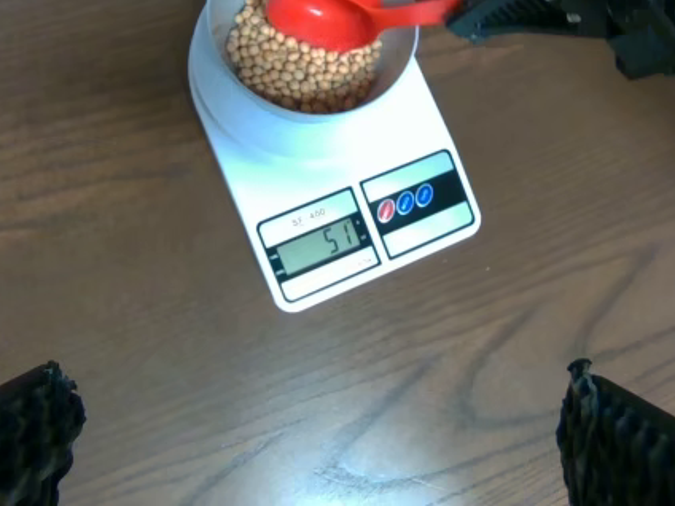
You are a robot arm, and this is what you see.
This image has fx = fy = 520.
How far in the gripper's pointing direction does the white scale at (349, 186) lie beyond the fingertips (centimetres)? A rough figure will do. The forward offset of the white scale at (349, 186) from the gripper's fingertips along the tool axis is 24 cm.
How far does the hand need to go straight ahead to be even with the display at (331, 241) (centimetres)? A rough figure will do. Measured along the approach axis, the fingertips are short of the display at (331, 241) by 23 cm.
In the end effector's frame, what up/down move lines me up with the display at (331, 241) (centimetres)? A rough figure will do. The up/down offset of the display at (331, 241) from the tool axis, in the tool frame, is 9 cm down.
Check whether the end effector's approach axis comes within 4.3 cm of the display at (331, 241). no
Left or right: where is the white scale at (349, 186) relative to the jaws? The side of the gripper that the white scale at (349, 186) is on is the right.
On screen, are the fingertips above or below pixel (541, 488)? In the photo, the fingertips are above pixel (541, 488).
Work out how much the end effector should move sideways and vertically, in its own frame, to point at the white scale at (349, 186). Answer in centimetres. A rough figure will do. In the tool frame, pointing the fingers straight at the white scale at (349, 186) calls for a shift of 2 cm to the right and 6 cm down.
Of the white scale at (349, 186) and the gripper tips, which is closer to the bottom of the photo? The gripper tips are nearer the bottom of the photo than the white scale at (349, 186).
